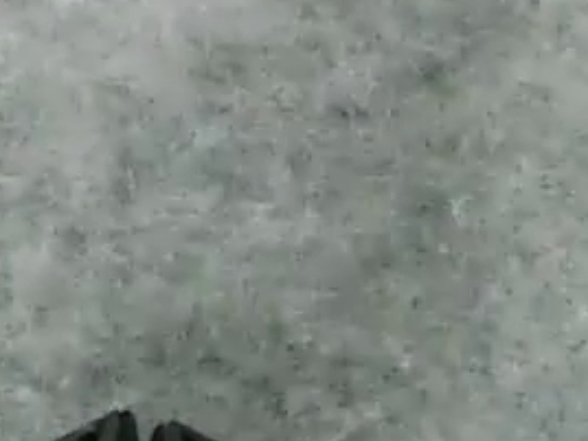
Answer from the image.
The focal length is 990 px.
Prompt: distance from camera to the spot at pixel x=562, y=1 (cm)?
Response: 16.5 centimetres

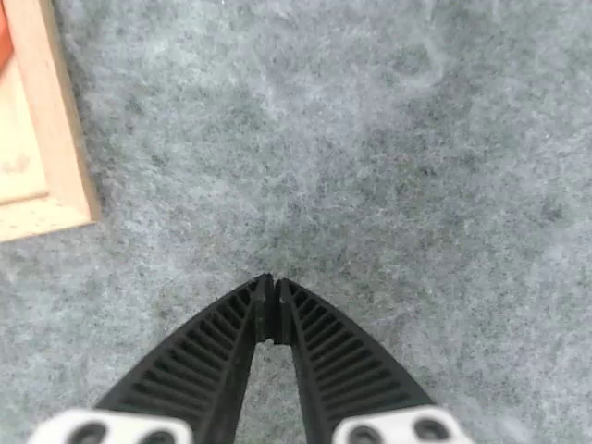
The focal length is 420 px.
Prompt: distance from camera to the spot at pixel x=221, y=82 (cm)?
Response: 13.2 centimetres

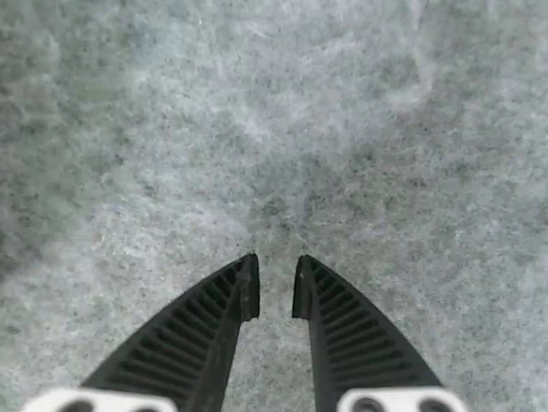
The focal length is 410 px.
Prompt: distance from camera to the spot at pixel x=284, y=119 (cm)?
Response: 13.0 centimetres

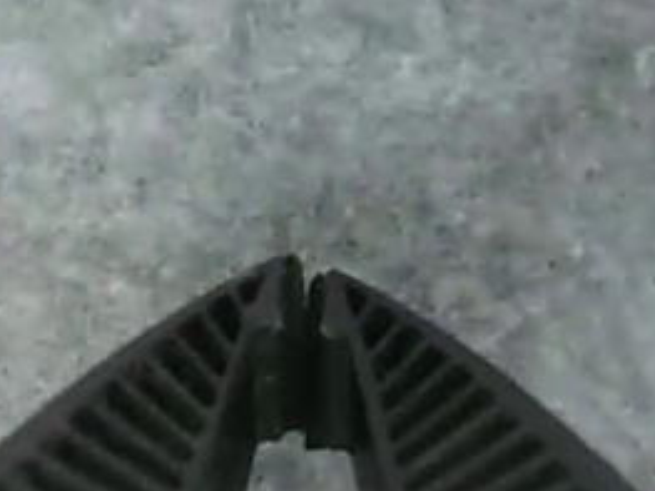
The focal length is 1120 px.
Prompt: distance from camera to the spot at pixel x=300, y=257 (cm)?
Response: 13.8 centimetres

